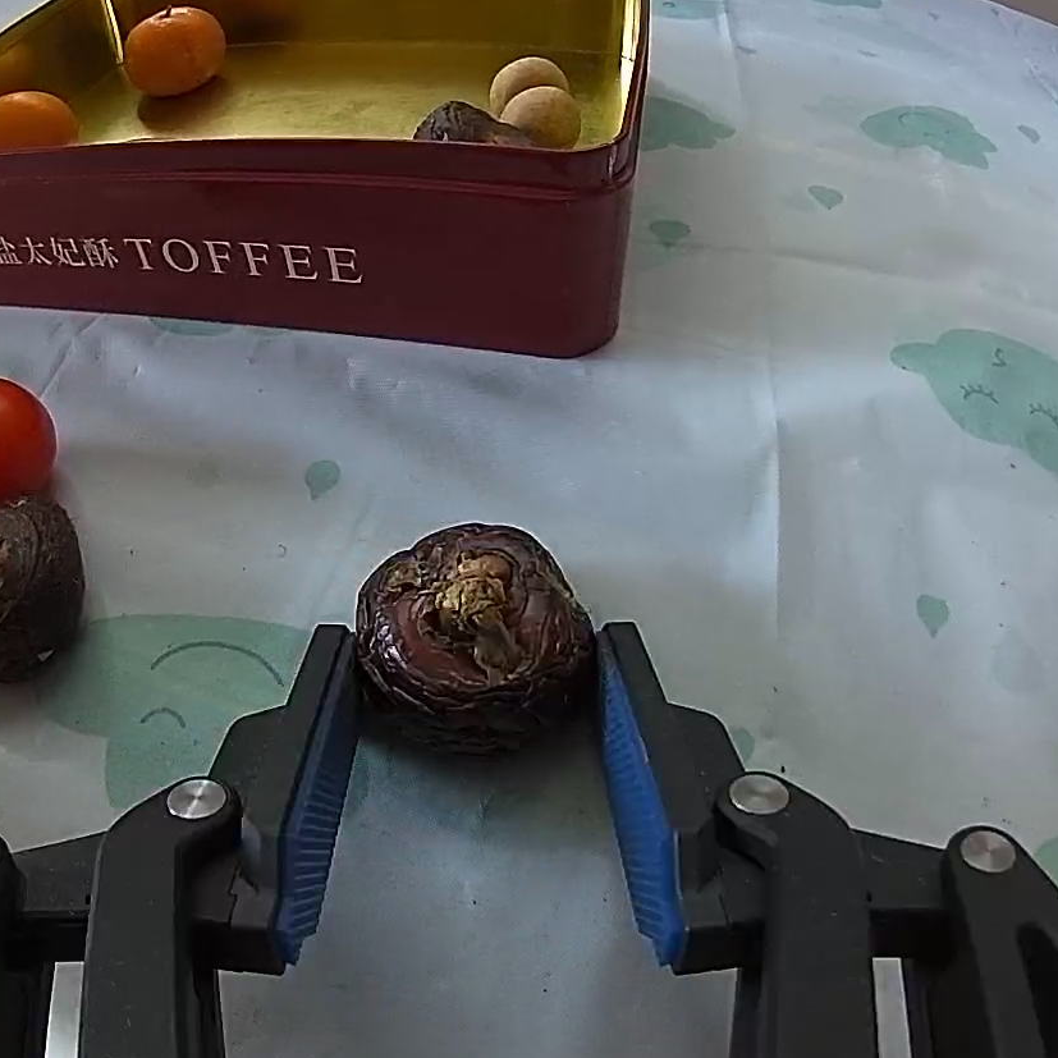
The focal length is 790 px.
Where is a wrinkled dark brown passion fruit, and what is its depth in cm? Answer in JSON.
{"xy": [475, 639], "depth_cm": 10.8}
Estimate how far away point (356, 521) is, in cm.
14.9
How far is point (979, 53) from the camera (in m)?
0.32
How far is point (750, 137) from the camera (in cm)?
24.0
